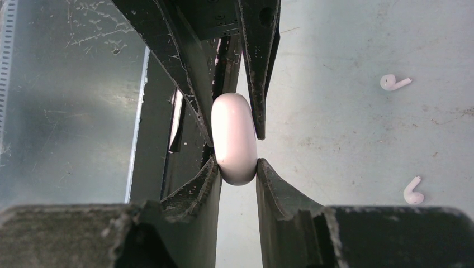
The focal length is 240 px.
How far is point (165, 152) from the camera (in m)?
0.366
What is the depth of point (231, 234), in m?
0.337
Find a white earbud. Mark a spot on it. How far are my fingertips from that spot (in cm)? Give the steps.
Where the fingertips would meet: at (237, 163), depth ~ 14.9 cm
White earbud: at (389, 85), depth ~ 26.8 cm
Forward = object depth - fingertip depth = 26.8 - 14.9 = 11.9 cm
Right of the fingertips ~ 16.9 cm
Down from the fingertips ~ -7.3 cm
Distance = sqrt(forward**2 + right**2 + down**2) = sqrt(11.9**2 + 16.9**2 + (-7.3)**2) = 21.9 cm
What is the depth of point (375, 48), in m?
0.282
